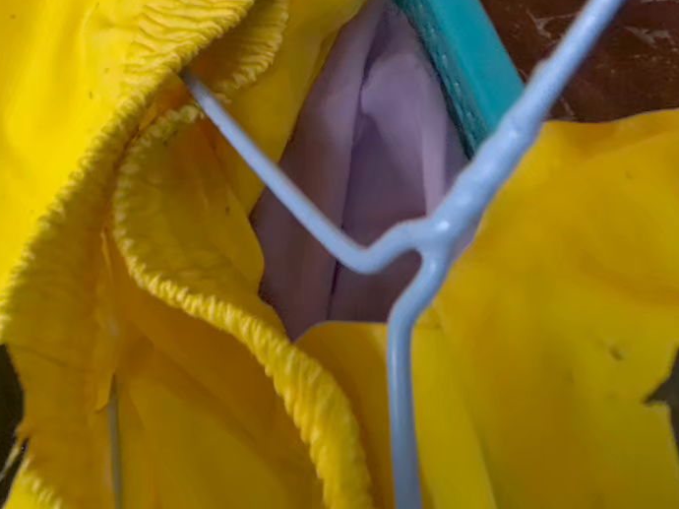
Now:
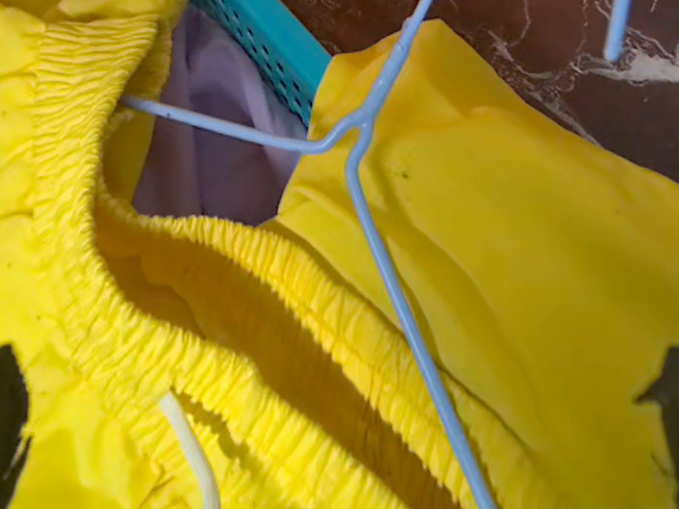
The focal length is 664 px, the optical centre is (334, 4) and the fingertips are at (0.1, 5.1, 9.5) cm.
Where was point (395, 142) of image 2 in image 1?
[590, 293]
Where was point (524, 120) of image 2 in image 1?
out of view
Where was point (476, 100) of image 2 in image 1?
out of view
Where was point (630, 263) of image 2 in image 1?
out of view
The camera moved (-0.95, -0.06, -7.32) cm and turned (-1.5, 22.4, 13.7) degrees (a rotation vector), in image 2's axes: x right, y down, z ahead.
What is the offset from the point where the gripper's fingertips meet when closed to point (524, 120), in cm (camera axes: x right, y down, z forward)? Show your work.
In image 1: out of view, so can't triangulate
Depth ≈ 23.0 cm
Right of the camera ≈ 6.6 cm
Down from the camera ≈ 3.8 cm
From the fingertips = (right, down, depth) - fingertips = (6.6, 3.8, 23.0) - (0.1, 5.1, 9.5) = (6.5, -1.3, 13.5) cm
Between the fingers? no
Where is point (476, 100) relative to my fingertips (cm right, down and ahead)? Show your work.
In image 1: out of view, so can't triangulate
Depth ≈ 24.0 cm
Right of the camera ≈ 5.1 cm
Down from the camera ≈ 3.3 cm
From the fingertips = (right, down, depth) - fingertips = (5.1, 3.3, 24.0) - (0.1, 5.1, 9.5) = (5.0, -1.8, 14.5) cm
Between the fingers? no
